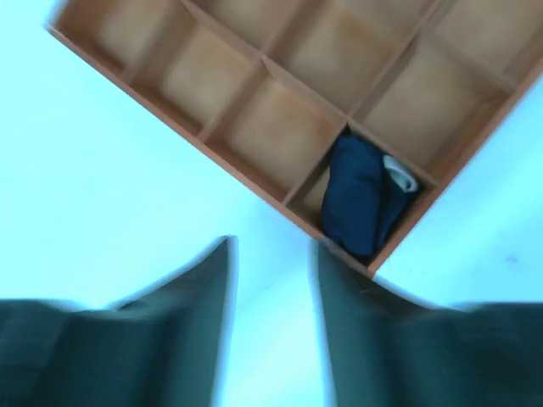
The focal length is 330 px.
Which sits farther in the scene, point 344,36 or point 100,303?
point 100,303

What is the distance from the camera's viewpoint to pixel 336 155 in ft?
0.921

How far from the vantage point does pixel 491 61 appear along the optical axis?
0.278 m

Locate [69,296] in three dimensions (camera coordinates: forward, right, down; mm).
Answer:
(356, -224, 98)

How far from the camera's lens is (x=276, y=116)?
313mm

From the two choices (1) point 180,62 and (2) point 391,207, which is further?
(1) point 180,62

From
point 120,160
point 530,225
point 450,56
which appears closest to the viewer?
point 450,56

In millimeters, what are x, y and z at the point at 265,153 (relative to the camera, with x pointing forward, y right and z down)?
(316, -9, -49)

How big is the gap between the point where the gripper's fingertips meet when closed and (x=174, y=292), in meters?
0.069

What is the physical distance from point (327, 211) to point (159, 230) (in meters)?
0.174

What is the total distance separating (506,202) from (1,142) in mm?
517

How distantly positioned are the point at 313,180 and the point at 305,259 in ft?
0.251

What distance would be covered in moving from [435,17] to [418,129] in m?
0.095

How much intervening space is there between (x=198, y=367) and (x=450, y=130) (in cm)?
29.3

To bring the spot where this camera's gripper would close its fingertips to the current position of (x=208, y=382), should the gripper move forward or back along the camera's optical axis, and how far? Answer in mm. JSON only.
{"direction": "back", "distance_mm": 56}

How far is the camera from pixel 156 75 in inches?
12.31

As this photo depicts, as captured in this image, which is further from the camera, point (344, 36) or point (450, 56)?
point (344, 36)

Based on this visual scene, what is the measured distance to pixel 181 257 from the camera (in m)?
0.336

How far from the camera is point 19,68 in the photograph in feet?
1.154

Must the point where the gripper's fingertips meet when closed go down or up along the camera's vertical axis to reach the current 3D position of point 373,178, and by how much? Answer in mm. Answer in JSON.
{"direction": "up", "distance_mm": 39}

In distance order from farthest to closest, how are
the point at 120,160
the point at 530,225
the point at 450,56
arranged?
the point at 120,160, the point at 530,225, the point at 450,56

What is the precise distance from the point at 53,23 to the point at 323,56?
24.1 centimetres

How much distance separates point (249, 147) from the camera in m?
0.317

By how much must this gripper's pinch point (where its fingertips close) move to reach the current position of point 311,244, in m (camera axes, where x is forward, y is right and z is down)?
(0.168, 0.036, 0.020)

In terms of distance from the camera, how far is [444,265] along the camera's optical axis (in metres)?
0.303

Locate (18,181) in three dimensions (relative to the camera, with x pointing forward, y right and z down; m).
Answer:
(0.358, -0.281, -0.026)

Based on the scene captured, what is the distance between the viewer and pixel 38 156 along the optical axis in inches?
13.92
